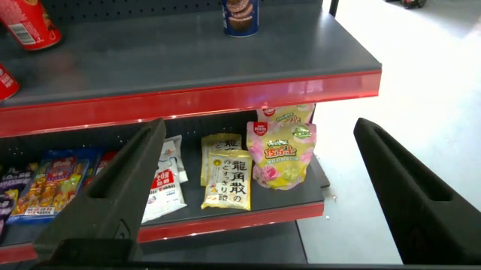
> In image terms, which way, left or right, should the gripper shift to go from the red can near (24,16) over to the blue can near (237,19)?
right
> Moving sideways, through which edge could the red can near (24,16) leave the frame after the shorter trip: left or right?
left
